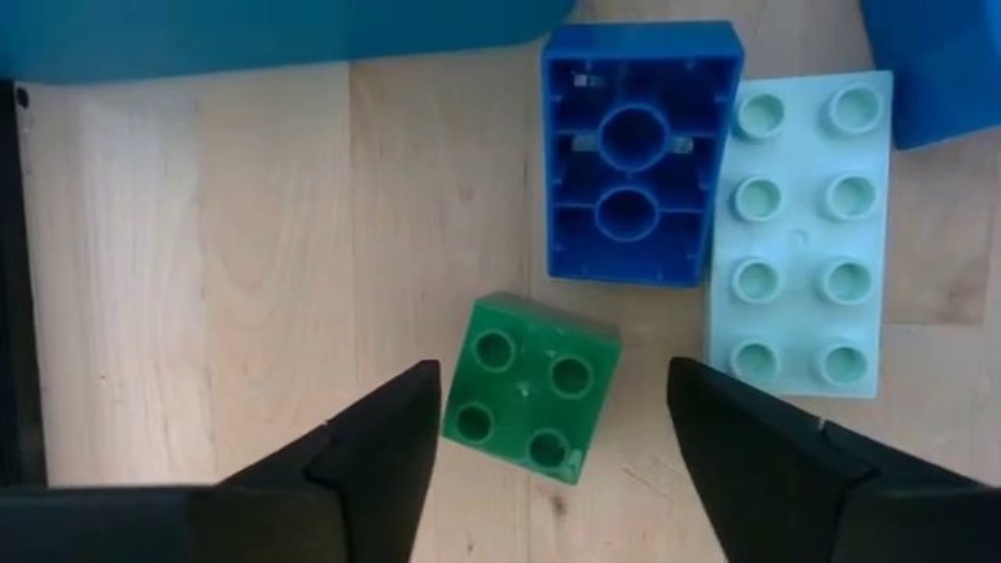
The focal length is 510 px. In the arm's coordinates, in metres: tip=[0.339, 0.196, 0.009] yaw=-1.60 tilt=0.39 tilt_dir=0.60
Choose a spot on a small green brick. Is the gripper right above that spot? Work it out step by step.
Small green brick: at (529, 388)
Spot straight below the gripper: (551, 374)
Error right in the picture ≈ -0.004 m
Error up in the picture ≈ -0.001 m
Picture right, in the arm's axes = (cos(yaw), sin(yaw)) = (cos(-1.60), sin(-1.60)) = (-0.029, -1.000)
Picture up, in the arm's axes = (-sin(yaw), cos(yaw)) = (1.000, -0.029)
Move = error right * picture right + error up * picture up = -0.004 * (-0.029, -1.000) + (-0.001) * (1.000, -0.029) = (-0.001, 0.004) m
Target = tip + move = (0.339, 0.196) + (-0.001, 0.004) = (0.338, 0.200) m
Length of the move = sqrt((-0.001)^2 + 0.004^2) = 0.004 m
Lined up (within 0.02 m)? 0.004 < 0.02, so yes
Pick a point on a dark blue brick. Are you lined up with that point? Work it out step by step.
Dark blue brick: at (642, 152)
Spot straight below the gripper: (551, 374)
Error right in the picture ≈ 0.019 m
Error up in the picture ≈ 0.045 m
Picture right, in the arm's axes = (cos(yaw), sin(yaw)) = (cos(-1.60), sin(-1.60)) = (-0.029, -1.000)
Picture up, in the arm's axes = (-sin(yaw), cos(yaw)) = (1.000, -0.029)
Move = error right * picture right + error up * picture up = 0.019 * (-0.029, -1.000) + 0.045 * (1.000, -0.029) = (0.044, -0.020) m
Target = tip + move = (0.339, 0.196) + (0.044, -0.020) = (0.383, 0.176) m
Length of the move = sqrt(0.044^2 + (-0.020)^2) = 0.048 m
Lined up (within 0.02 m)? 0.048 >= 0.02, so no
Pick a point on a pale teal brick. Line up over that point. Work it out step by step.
Pale teal brick: at (801, 235)
Spot straight below the gripper: (551, 374)
Error right in the picture ≈ 0.049 m
Error up in the picture ≈ 0.029 m
Picture right, in the arm's axes = (cos(yaw), sin(yaw)) = (cos(-1.60), sin(-1.60)) = (-0.029, -1.000)
Picture up, in the arm's axes = (-sin(yaw), cos(yaw)) = (1.000, -0.029)
Move = error right * picture right + error up * picture up = 0.049 * (-0.029, -1.000) + 0.029 * (1.000, -0.029) = (0.028, -0.050) m
Target = tip + move = (0.339, 0.196) + (0.028, -0.050) = (0.367, 0.146) m
Length of the move = sqrt(0.028^2 + (-0.050)^2) = 0.057 m
Lined up already (within 0.02 m)? 0.057 >= 0.02, so no
